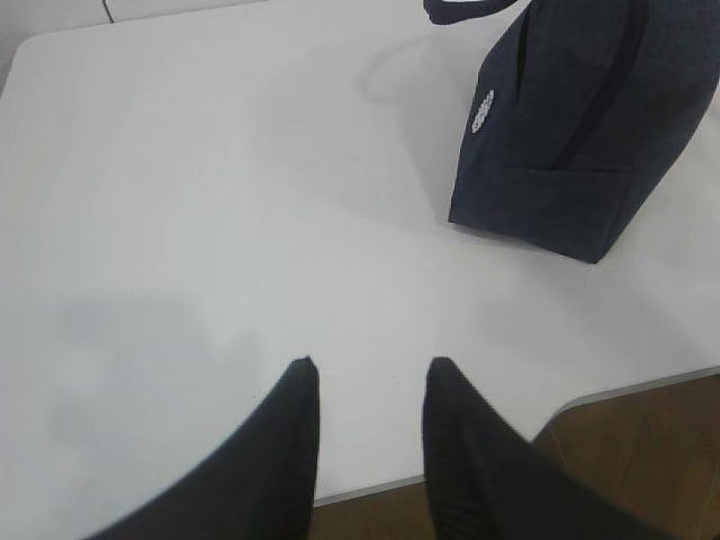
Find the distance between point 564,28 and the camera. Roughly is fine.
30cm
what is distance of the table at 225,203 to the camera
Roughly is fine.
48cm
How far into the scene is point 381,441, counting from the camera? Roughly is fine.
35cm
Would point 277,99 be farther from the viewpoint than point 6,213? (yes/no)
Yes
